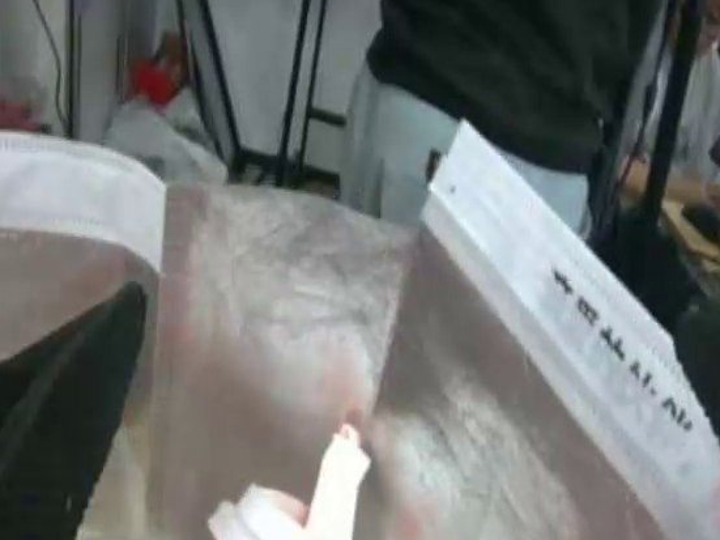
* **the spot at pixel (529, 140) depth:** 794 mm
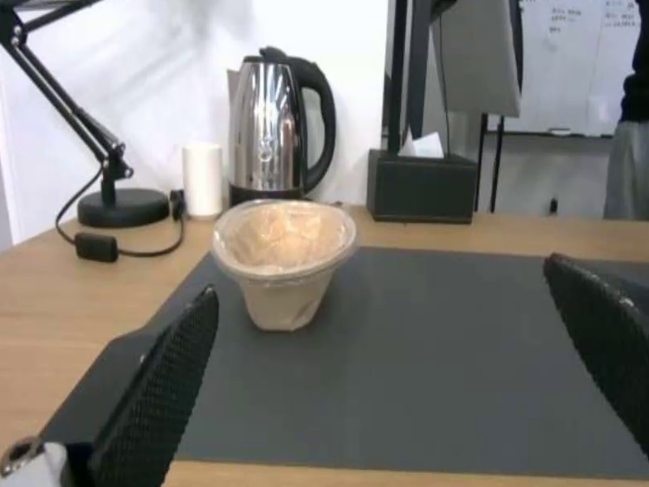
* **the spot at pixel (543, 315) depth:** 430 mm
